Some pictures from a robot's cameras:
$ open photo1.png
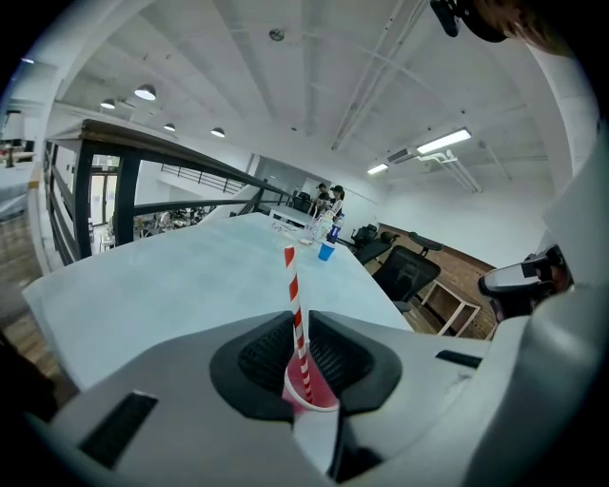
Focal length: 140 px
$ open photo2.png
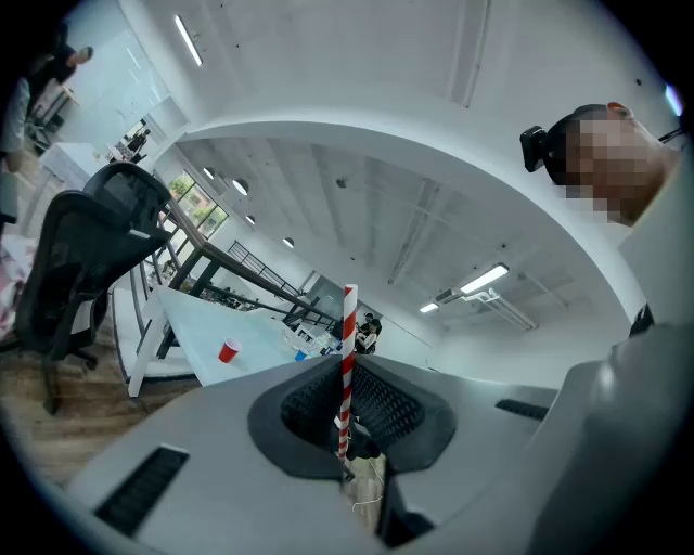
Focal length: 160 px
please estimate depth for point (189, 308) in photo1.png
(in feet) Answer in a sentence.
The camera sees point (189, 308) in photo1.png at a depth of 0.6 feet.
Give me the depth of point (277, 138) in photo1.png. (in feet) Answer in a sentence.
The estimated depth of point (277, 138) in photo1.png from the camera is 16.2 feet.
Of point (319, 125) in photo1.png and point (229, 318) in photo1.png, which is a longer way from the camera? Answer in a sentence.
Between point (229, 318) in photo1.png and point (319, 125) in photo1.png, the one that lies farther from the camera is point (319, 125) in photo1.png.
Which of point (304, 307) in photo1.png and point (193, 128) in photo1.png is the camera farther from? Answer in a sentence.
Of point (304, 307) in photo1.png and point (193, 128) in photo1.png, the one sitting further away is point (193, 128) in photo1.png.
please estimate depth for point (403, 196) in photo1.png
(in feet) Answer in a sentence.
The camera depth at point (403, 196) in photo1.png is 15.9 feet.
